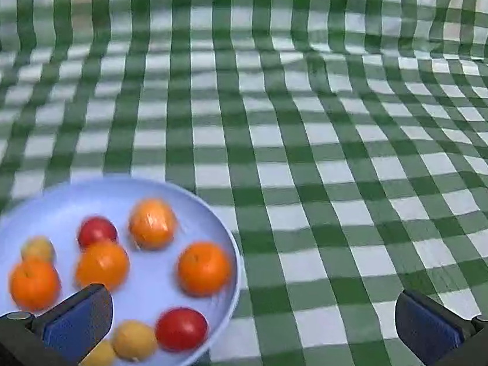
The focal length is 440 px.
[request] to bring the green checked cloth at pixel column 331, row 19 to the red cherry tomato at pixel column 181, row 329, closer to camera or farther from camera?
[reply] Closer.
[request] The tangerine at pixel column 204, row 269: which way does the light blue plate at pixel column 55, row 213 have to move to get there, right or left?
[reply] Right.
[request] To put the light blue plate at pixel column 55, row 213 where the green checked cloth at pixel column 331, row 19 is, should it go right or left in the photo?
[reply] Right.
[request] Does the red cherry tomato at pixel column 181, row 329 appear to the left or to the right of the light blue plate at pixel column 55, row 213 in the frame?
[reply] Right.
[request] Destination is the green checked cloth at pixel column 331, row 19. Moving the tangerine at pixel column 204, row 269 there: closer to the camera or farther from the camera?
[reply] Farther.
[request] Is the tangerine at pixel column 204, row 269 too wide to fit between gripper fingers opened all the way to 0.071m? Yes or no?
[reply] No.
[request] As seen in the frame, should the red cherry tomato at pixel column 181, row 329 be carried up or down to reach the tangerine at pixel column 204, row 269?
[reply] Up.
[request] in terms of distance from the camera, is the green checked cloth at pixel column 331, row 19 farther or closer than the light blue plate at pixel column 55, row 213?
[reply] Farther.
